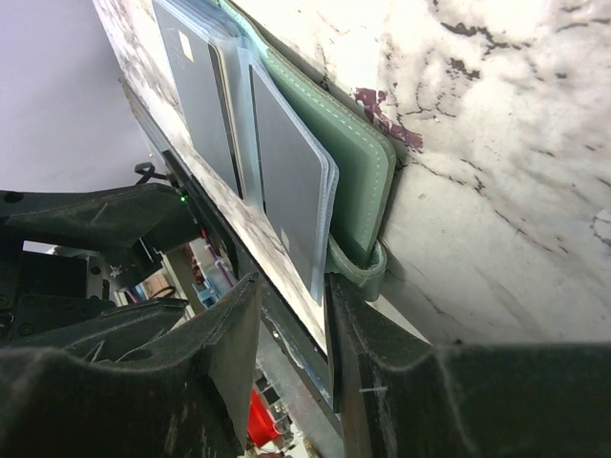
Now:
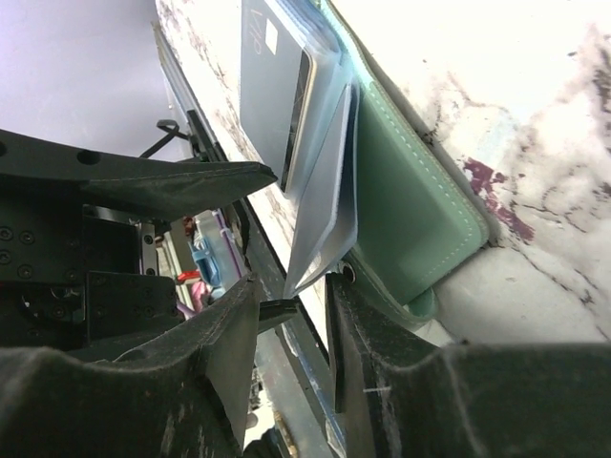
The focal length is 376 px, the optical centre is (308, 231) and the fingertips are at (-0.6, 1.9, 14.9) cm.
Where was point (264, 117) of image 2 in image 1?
[207, 128]
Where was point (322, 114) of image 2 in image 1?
[245, 103]
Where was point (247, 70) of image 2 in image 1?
[182, 89]
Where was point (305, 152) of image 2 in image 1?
[245, 149]
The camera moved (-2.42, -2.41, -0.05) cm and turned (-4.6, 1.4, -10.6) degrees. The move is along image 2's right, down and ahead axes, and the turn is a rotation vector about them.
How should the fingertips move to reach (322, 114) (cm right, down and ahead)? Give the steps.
Match in image 1: (245, 103)
Lens distortion: small
With the camera's turn undone = (245, 103) rotated by (4.6, -1.4, 10.6) degrees = (262, 57)
Shift in x = 262 − 322 = -60 px
Pixels from centre = 262 − 308 = -46 px
Depth = (focal length × move right − pixels from centre × move ahead) ÷ shift = (376 × (-2.42) − (-46) × (-0.05)) ÷ (-60) = (-909.92 − 2.3) ÷ (-60) = -912.22 ÷ (-60) = 15.2 cm
Right of the camera = (x − centre x) × depth ÷ focal length = (322 − 308) × 15.2 ÷ 376 = 0.6 cm
Down from the camera = (y − centre y) × depth ÷ focal length = (114 − 231) × 15.2 ÷ 376 = -4.7 cm
From the fingertips = (right, down, depth) − fingertips = (0.6, -4.7, 15.2) − (-0.6, 1.9, 14.9) = (1.2, -6.6, 0.3) cm
Between the fingers? no
